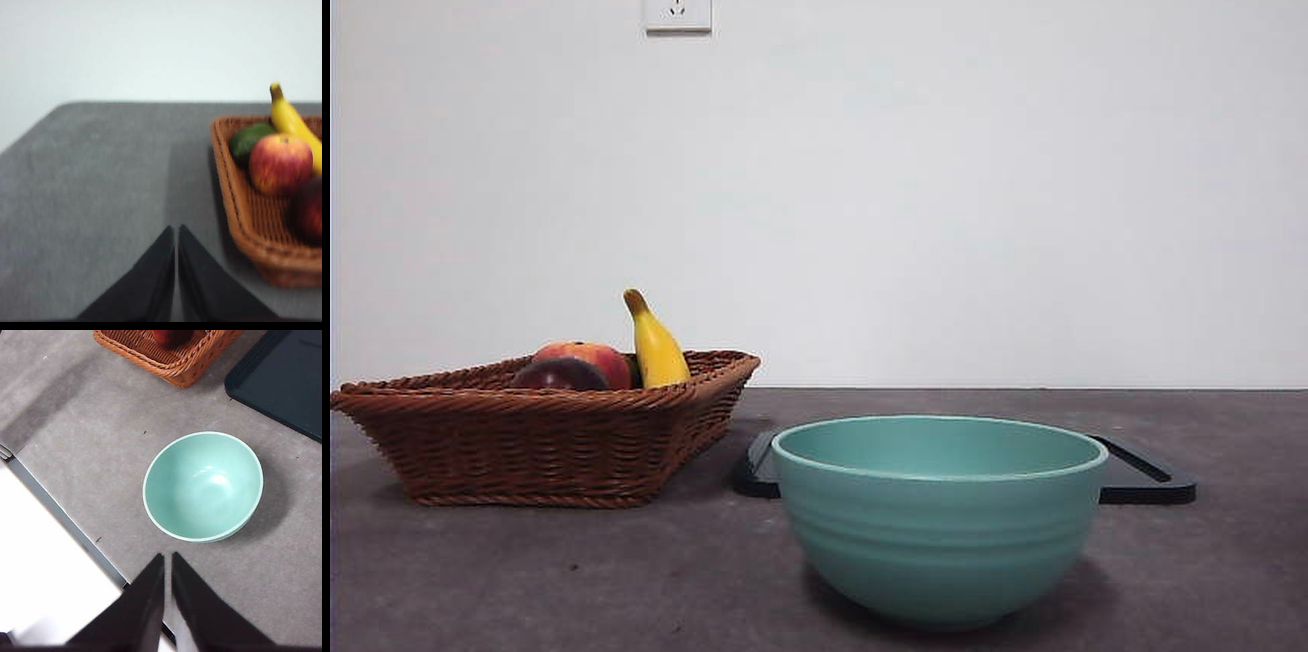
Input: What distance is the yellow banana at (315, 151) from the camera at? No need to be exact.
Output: Maybe 37 cm.
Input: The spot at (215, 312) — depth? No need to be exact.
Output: Its depth is about 7 cm.
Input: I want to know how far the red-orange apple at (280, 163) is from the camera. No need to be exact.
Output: 32 cm.
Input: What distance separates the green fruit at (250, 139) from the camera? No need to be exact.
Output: Roughly 39 cm.
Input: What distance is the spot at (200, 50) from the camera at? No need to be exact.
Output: 68 cm or so.
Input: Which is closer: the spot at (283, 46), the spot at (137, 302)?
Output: Closer: the spot at (137, 302)
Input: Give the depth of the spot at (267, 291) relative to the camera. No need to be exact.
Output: Looks like 26 cm.
